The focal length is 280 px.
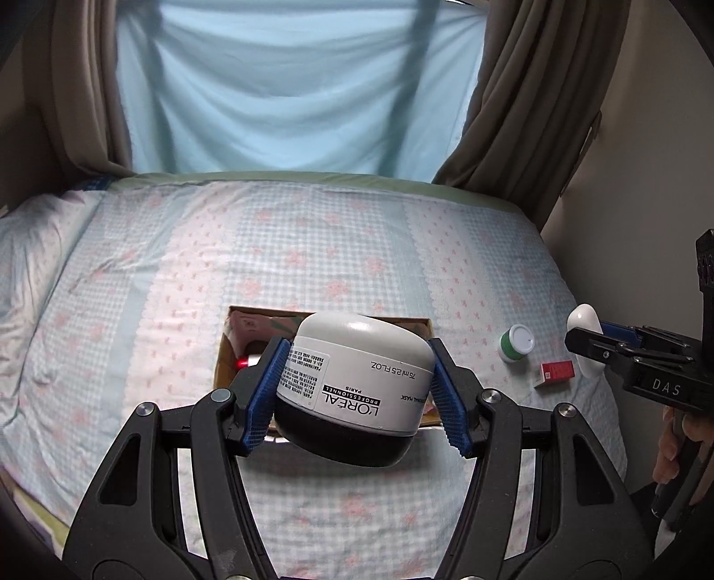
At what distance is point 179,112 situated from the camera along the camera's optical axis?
2.369 feet

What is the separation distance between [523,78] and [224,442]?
91.7cm

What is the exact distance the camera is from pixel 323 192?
71.7 cm

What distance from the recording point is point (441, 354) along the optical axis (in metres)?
0.10

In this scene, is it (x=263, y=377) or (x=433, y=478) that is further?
(x=433, y=478)

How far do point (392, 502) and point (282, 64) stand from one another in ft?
3.69

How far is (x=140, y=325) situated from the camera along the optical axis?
410 mm

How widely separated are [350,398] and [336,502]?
0.38 meters

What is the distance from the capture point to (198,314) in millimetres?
455

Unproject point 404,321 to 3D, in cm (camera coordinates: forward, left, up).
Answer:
(41.9, -7.3, -7.6)

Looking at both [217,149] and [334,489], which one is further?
[217,149]

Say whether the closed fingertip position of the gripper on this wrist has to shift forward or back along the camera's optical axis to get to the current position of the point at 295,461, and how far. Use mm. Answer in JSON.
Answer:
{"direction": "forward", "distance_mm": 205}

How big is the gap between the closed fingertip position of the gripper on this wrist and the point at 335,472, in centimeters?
33.7

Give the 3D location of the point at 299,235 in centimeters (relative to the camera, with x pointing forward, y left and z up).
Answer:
(61.5, 13.2, 8.7)

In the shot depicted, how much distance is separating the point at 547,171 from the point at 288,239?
0.95 m

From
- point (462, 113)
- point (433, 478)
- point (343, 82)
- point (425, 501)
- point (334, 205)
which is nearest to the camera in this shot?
point (425, 501)

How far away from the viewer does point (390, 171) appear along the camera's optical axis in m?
1.05

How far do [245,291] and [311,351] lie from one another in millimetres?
464

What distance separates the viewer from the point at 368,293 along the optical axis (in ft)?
1.79

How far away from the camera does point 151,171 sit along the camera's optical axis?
34.89 inches

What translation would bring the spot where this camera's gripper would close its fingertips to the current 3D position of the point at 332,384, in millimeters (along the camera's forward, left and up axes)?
(-53, 7, 1)

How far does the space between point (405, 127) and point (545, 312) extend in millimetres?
769

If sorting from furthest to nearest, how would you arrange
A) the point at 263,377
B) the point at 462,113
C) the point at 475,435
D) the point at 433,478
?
the point at 462,113, the point at 433,478, the point at 263,377, the point at 475,435

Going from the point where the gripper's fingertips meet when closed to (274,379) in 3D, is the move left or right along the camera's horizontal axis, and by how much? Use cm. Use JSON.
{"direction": "left", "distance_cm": 2.9}

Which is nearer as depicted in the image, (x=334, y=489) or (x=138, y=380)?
(x=334, y=489)

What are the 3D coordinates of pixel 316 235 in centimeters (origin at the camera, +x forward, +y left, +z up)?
(62.1, 9.3, 8.7)

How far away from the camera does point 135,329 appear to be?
1.314ft
